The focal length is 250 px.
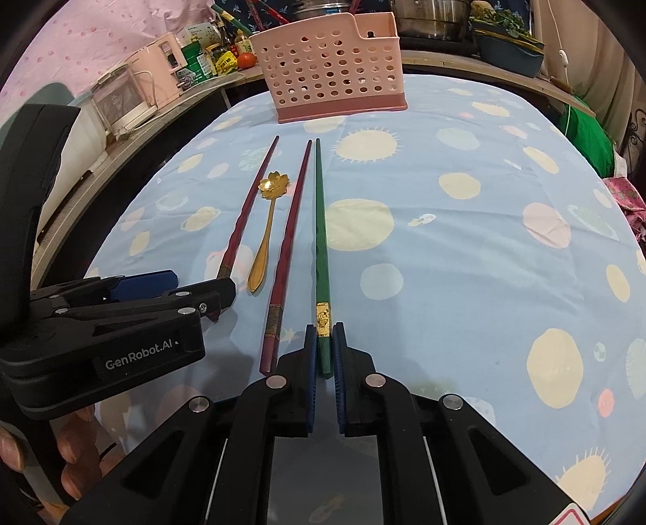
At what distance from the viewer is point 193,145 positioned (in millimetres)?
360

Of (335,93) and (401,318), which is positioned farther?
(335,93)

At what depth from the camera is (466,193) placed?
6.45 inches

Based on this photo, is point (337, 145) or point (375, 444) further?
point (337, 145)

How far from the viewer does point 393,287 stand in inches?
5.38

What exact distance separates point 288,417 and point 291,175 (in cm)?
20.6

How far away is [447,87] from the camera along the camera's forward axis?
0.325 meters

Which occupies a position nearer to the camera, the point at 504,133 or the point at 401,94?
the point at 504,133

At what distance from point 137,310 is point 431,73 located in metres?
0.696

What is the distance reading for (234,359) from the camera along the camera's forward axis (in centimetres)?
13.1

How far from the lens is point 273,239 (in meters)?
0.177

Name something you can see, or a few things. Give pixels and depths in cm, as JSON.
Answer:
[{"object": "worktop", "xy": [464, 250], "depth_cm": 13.8}, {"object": "basket", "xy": [331, 69], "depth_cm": 23.5}, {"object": "green chopstick", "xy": [321, 250], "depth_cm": 16.0}]

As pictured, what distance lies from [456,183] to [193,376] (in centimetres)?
23.3

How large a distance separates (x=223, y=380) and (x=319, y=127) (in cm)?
28.3

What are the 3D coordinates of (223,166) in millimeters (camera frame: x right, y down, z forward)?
(-124, -128, 269)

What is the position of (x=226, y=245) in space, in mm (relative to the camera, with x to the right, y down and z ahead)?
(-77, -20, 186)

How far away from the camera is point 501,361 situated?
0.098 metres

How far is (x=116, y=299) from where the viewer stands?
4.88 inches
